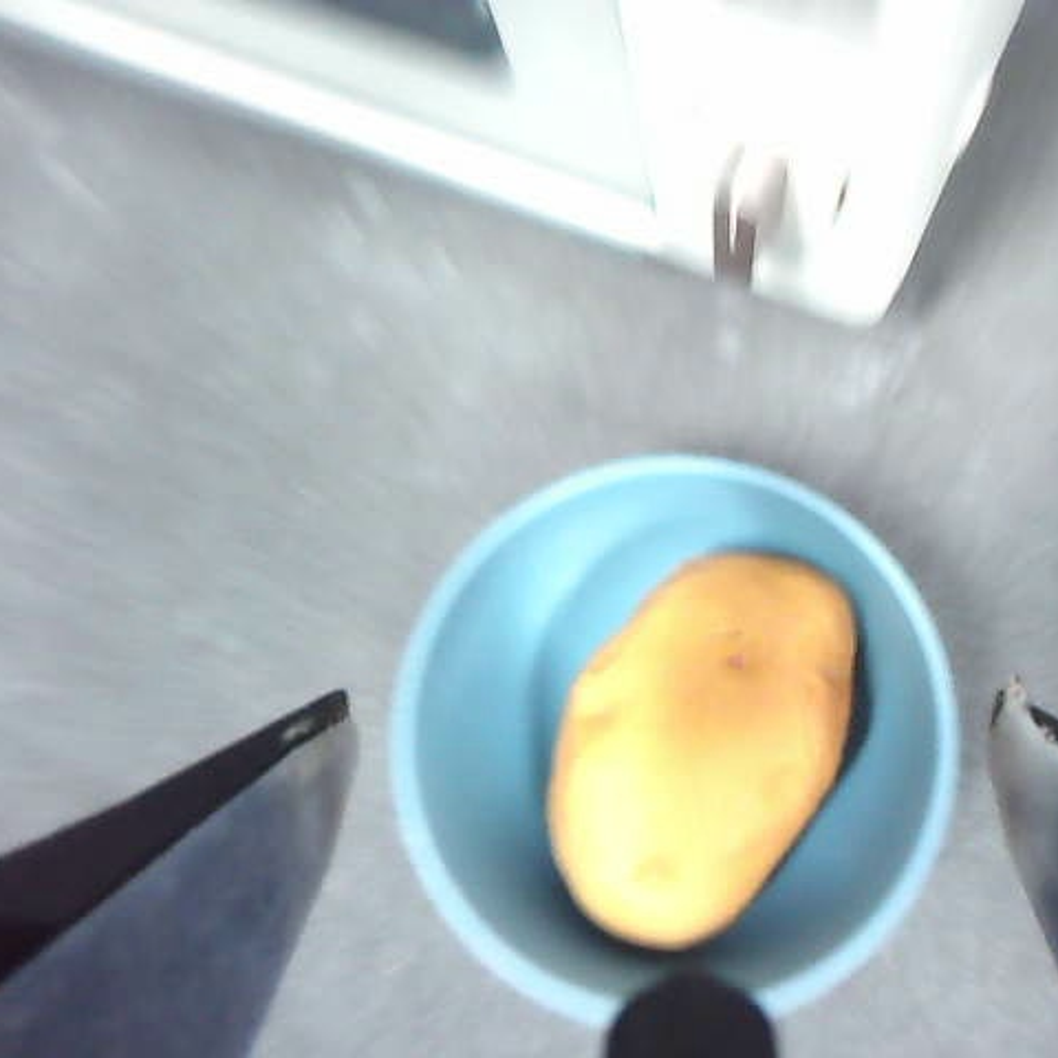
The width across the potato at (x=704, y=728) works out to 6.1 cm.
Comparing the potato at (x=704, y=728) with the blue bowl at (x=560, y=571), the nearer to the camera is the potato.
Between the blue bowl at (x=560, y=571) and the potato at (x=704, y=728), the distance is 6.1 cm.
